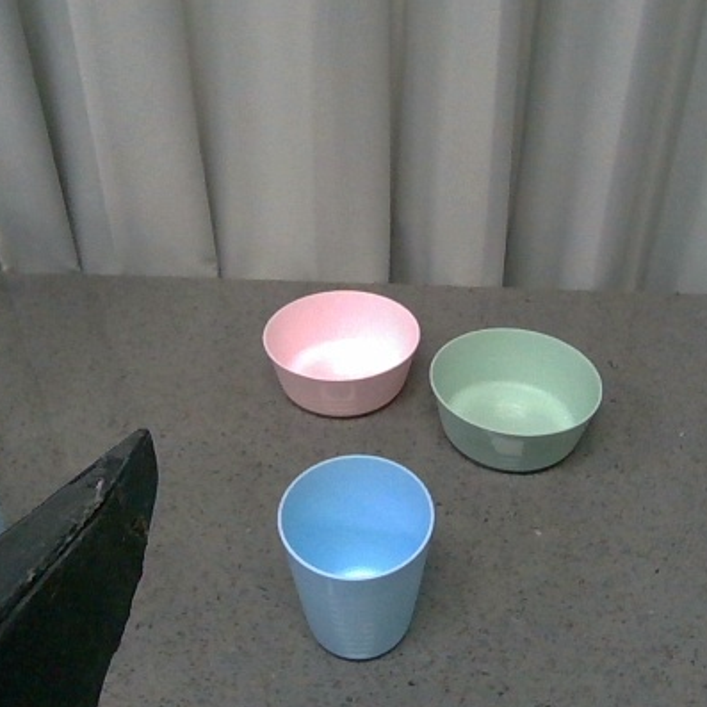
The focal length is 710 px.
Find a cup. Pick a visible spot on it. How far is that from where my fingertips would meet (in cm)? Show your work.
Where the fingertips would meet: at (430, 449), depth ≈ 10.0 cm
Cup: at (357, 513), depth ≈ 39.9 cm
Ahead = object depth − fingertip depth = 39.9 − 10.0 = 29.9 cm
Right of the fingertips ≈ -1.8 cm
Down from the fingertips ≈ 10.4 cm
Total distance = √(ahead² + right² + down²) = √(29.9² + (-1.8)² + 10.4²) = 31.7 cm
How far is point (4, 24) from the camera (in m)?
0.593
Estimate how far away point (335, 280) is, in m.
0.711
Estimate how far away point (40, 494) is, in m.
0.469
